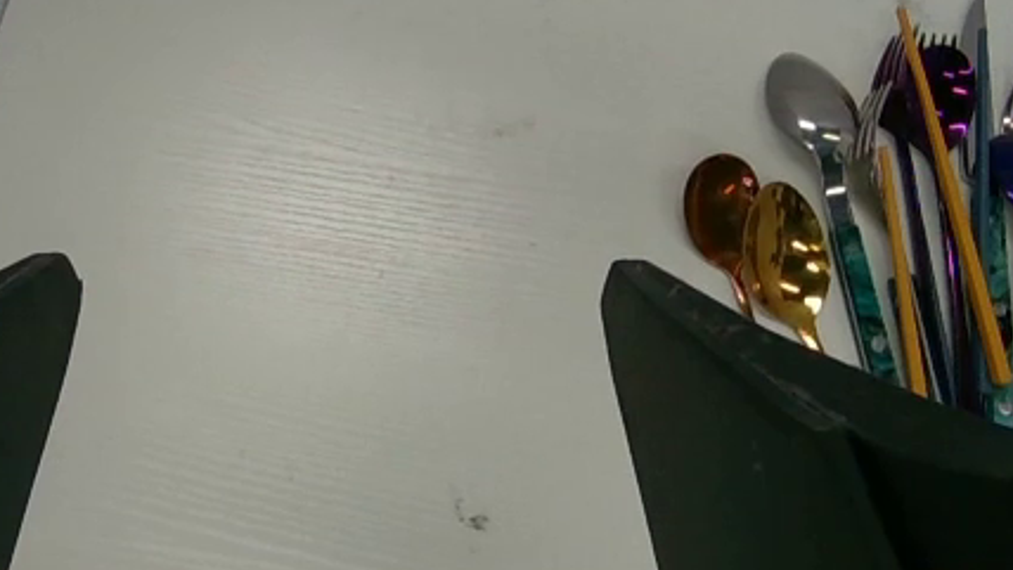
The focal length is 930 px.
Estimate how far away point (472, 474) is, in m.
0.41
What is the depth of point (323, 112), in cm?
47.2
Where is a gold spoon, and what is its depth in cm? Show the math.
Position in the image: (789, 268)
Endpoints: (744, 267), (829, 267)
Size in the image = 829 - 744 = 85 px
Actual size ≈ 3.6 cm
Depth = focal length × actual size / size in the image = 930 × 3.6 / 85 = 39.4 cm
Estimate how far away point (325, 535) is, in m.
0.40
